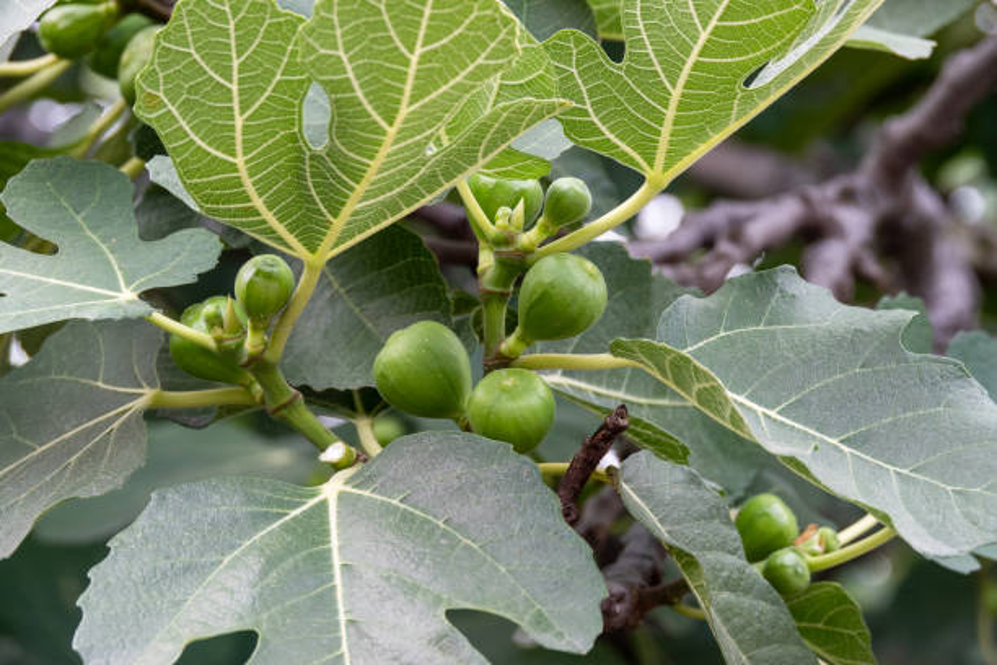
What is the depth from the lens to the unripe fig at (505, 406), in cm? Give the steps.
Edges: (466, 410), (555, 410)
True size parallel to the image plane ~ 2.8 cm
Apparent size = 555 - 466 = 89 px
Focal length ~ 3850 px
Depth = focal length * true size / apparent size = 3850 * 2.8 / 89 = 121.1 cm
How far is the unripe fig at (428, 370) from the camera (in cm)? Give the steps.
Edges: (372, 370), (471, 370)
True size parallel to the image plane ~ 3.1 cm
Apparent size = 471 - 372 = 99 px
Depth = focal length * true size / apparent size = 3850 * 3.1 / 99 = 120.6 cm
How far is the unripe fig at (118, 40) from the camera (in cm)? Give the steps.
Edges: (139, 13), (96, 73)
True size parallel to the image plane ~ 2.6 cm
Apparent size = sqrt((139 - 96)**2 + (73 - 13)**2) = 74 px
Depth = focal length * true size / apparent size = 3850 * 2.6 / 74 = 135.3 cm
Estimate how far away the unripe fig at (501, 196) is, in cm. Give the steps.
Edges: (468, 185), (544, 193)
True size parallel to the image plane ~ 2.4 cm
Apparent size = sqrt((544 - 468)**2 + (193 - 185)**2) = 76 px
Depth = focal length * true size / apparent size = 3850 * 2.4 / 76 = 121.6 cm
